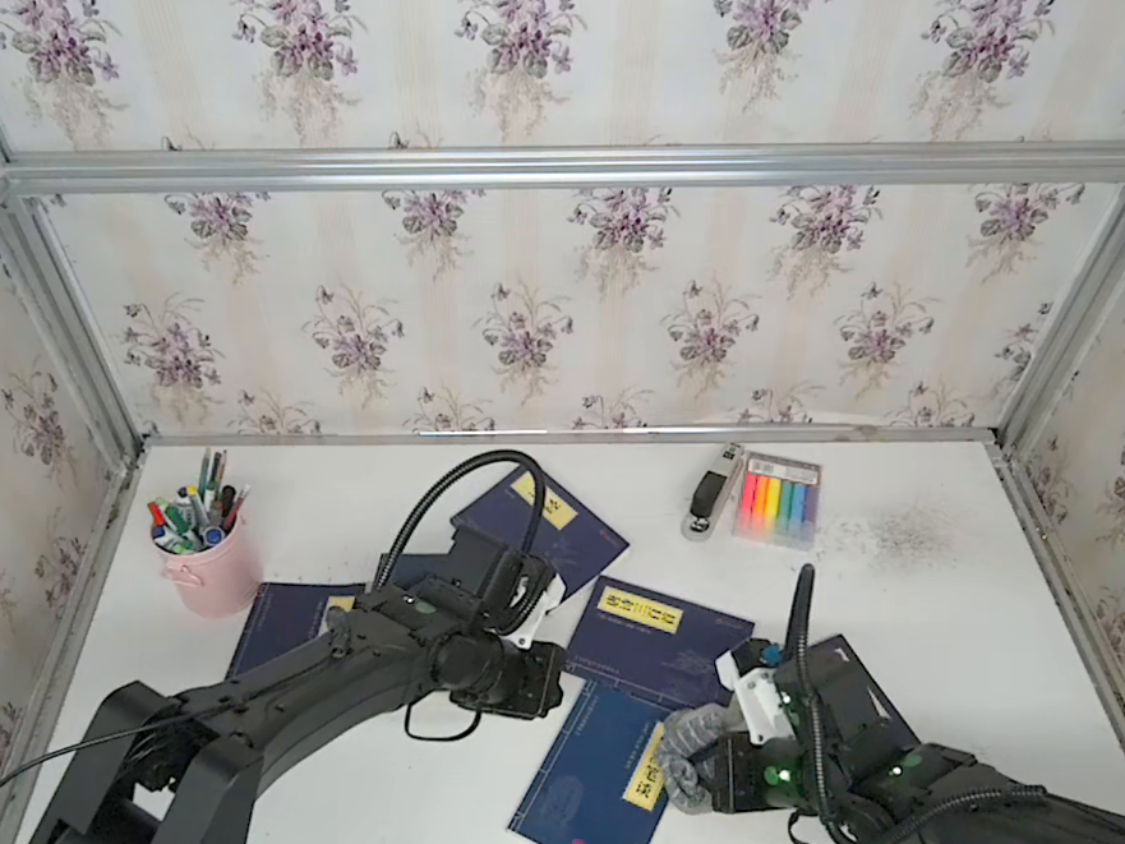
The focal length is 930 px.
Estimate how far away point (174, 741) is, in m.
0.507
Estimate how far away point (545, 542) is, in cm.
111.4
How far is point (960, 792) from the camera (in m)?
0.615
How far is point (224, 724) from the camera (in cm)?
49.8
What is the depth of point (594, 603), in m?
1.060
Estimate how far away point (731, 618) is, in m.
1.036
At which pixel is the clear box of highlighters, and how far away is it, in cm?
(778, 499), 115.9 cm
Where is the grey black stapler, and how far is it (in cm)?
(709, 504), 109.9 cm
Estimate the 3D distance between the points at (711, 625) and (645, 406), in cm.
35.5
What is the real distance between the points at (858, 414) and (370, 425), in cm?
66.6
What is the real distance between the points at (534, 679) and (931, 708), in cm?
45.3
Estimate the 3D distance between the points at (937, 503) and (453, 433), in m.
0.637
